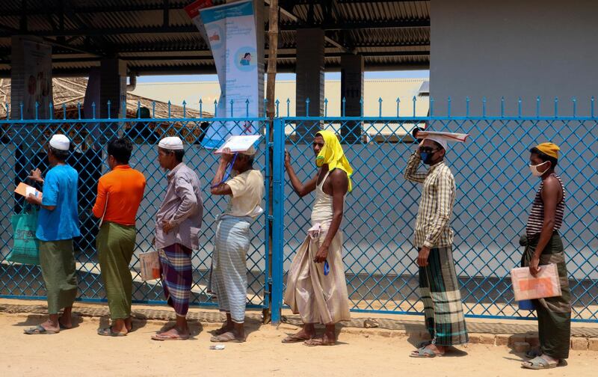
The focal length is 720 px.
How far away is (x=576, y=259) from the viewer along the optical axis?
6.27m

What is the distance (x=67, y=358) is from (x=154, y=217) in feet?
6.77

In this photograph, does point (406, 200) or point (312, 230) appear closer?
point (312, 230)

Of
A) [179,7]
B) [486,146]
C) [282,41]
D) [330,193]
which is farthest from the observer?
[282,41]

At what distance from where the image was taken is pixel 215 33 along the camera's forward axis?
275 inches

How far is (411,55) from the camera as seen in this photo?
14.4 m

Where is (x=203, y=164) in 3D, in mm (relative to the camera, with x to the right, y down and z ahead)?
(-893, -228, 6719)

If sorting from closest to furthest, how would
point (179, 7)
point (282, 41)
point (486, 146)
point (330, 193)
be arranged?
point (330, 193), point (486, 146), point (179, 7), point (282, 41)

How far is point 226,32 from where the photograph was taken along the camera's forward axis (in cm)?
692

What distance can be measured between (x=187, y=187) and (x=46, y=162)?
2.87 meters

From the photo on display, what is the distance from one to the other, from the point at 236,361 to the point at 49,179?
2029 mm

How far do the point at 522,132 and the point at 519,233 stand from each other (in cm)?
90

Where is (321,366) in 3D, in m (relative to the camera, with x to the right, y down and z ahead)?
(0.15, 1.17, 4.74)

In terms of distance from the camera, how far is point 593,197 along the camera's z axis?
6.18 metres

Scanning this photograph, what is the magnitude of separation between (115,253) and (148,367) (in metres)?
1.09

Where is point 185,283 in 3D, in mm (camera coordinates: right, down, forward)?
(-849, 709, 5375)

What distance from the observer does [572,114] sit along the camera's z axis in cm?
645

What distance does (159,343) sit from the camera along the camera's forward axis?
5.30m

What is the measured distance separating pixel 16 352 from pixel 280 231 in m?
2.12

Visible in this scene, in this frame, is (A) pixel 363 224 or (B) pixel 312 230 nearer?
(B) pixel 312 230

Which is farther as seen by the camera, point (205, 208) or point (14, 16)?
point (14, 16)

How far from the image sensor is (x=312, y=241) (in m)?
5.12

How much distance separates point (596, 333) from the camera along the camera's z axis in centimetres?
525
